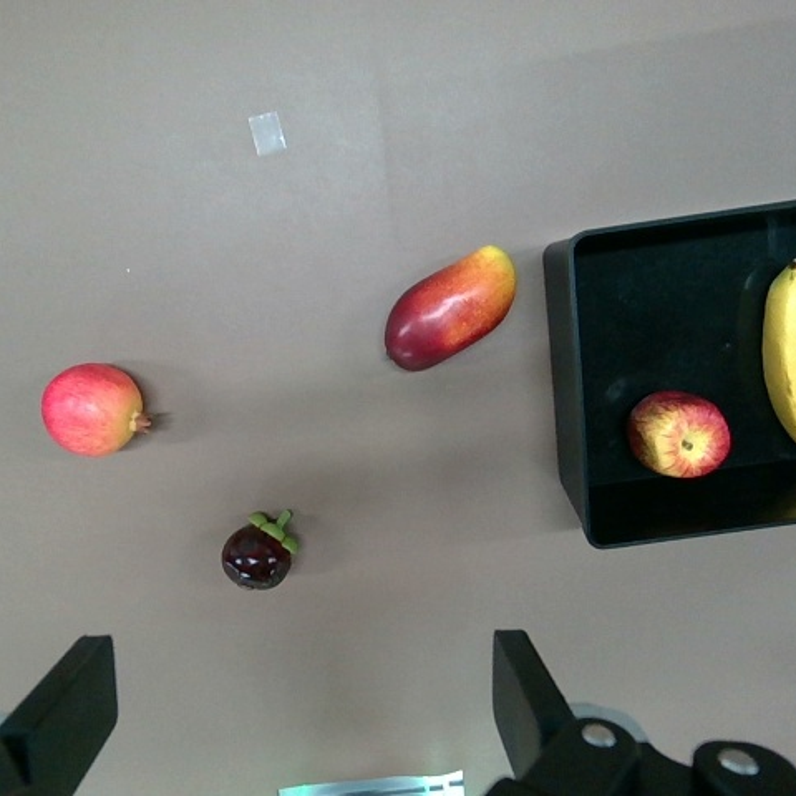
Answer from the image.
[INFO] the box @ (567, 400) left/right of gripper: right
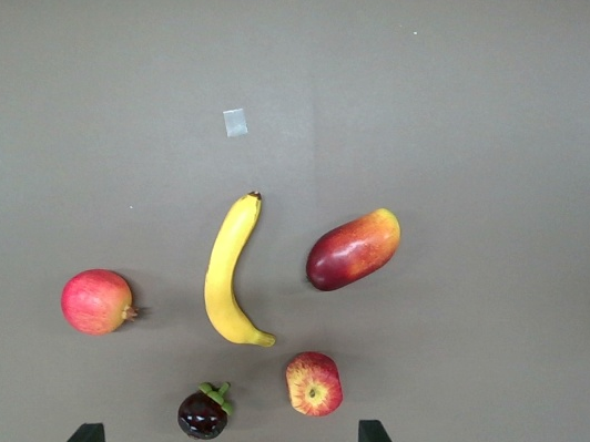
[INFO] the banana @ (230, 270) left/right of gripper: left
